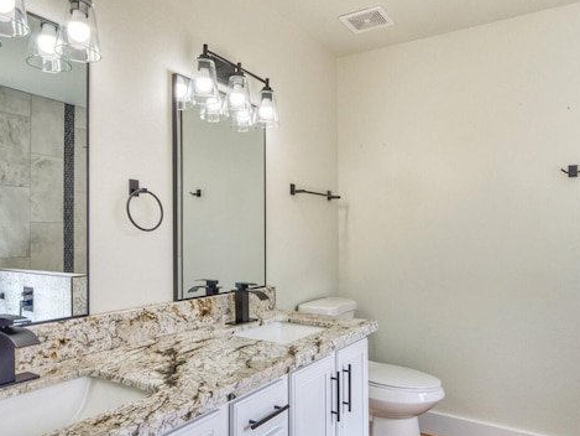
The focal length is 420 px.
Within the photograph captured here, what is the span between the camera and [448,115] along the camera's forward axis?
2.76 meters

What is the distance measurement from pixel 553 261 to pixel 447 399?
1063 mm

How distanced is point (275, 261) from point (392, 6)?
5.22ft

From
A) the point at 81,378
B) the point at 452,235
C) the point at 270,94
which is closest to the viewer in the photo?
the point at 81,378

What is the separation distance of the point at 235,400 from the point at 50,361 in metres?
0.58

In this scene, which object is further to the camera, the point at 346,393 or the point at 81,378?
the point at 346,393

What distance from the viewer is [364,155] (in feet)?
9.98

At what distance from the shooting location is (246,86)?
204cm

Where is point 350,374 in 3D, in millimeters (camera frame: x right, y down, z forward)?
(266, 689, 1855)

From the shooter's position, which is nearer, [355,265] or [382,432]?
[382,432]

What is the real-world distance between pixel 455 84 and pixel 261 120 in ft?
4.48

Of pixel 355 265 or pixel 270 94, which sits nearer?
pixel 270 94

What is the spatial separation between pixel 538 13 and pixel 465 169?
956mm

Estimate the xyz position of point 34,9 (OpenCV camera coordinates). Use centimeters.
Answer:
(-79, -64, 130)

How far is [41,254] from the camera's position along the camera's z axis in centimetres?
132

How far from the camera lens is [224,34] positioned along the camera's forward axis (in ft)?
6.85

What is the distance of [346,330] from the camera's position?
73.1 inches

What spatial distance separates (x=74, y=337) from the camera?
4.38 ft

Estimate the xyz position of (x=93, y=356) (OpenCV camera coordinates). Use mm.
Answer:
(-641, 449, 1352)

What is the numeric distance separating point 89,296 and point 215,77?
106 centimetres

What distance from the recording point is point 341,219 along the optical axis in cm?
310

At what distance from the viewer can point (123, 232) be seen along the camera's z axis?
1558mm

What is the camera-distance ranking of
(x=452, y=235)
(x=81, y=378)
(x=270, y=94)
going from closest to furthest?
(x=81, y=378) < (x=270, y=94) < (x=452, y=235)
